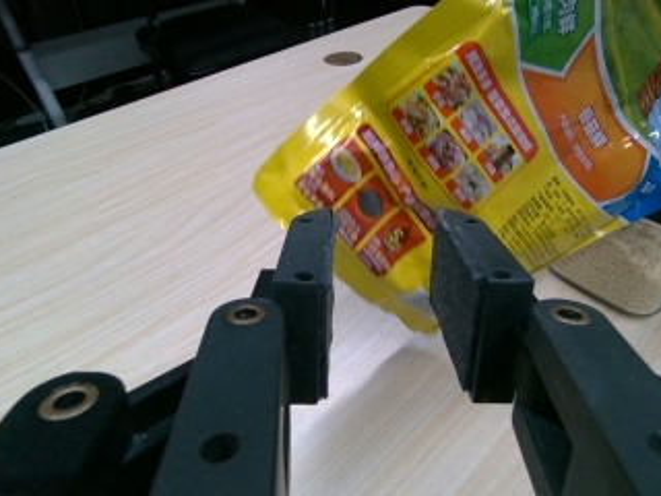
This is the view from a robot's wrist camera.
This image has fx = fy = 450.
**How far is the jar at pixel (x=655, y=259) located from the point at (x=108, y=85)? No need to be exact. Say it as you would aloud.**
two hundred nineteen centimetres

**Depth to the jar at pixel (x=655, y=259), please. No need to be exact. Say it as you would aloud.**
twenty-two centimetres

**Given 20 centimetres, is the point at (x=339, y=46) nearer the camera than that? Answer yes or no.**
no

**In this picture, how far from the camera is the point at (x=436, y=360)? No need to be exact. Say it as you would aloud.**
twenty-four centimetres

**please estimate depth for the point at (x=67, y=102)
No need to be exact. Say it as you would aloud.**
one hundred seventy centimetres

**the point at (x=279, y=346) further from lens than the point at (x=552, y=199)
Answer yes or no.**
no

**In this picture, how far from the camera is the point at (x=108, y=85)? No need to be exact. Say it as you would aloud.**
one hundred ninety-seven centimetres

